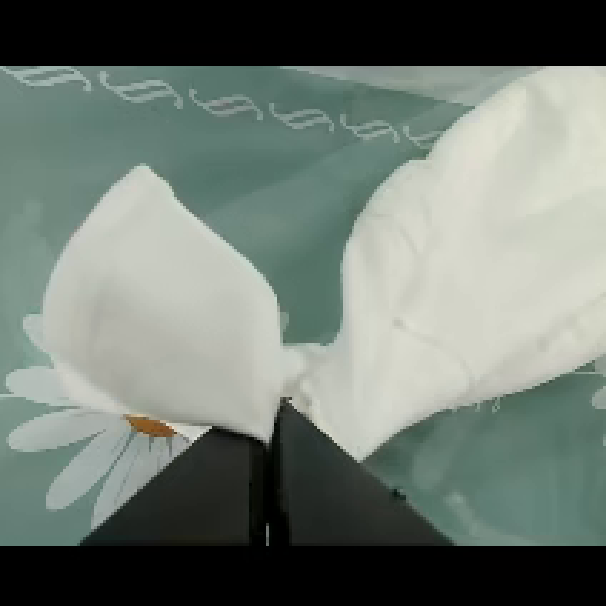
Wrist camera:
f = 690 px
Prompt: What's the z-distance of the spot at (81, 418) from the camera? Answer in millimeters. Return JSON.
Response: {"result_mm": 253}

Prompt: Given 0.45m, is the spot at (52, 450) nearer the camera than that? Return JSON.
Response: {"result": true}

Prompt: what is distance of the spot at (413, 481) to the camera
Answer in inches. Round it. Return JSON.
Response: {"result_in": 13}

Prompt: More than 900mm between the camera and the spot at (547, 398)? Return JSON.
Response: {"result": false}

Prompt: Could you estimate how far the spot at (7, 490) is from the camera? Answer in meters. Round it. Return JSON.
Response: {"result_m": 0.24}

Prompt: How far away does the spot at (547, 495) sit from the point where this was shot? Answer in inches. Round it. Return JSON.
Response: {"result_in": 15}

